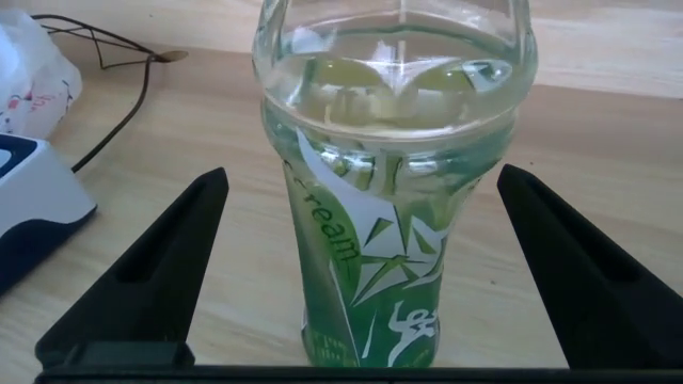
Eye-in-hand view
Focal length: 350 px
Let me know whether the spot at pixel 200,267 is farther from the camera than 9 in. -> no
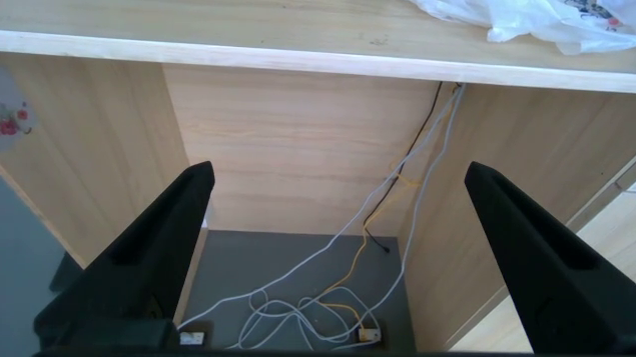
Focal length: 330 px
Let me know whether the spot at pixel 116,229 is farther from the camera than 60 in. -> no
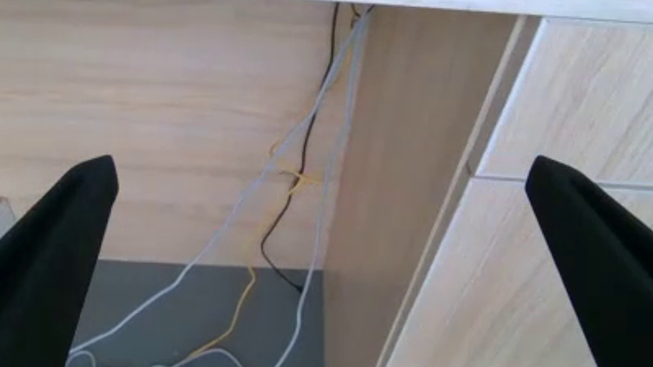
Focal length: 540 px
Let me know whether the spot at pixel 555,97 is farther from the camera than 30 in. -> no
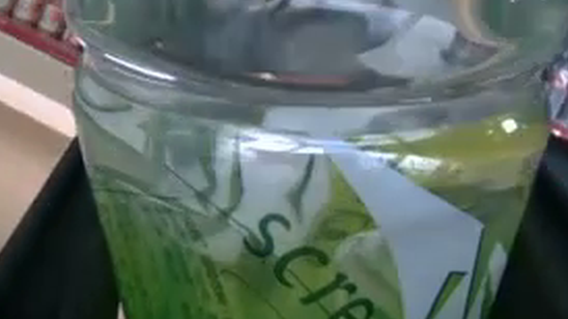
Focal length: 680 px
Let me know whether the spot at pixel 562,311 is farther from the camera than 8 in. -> no
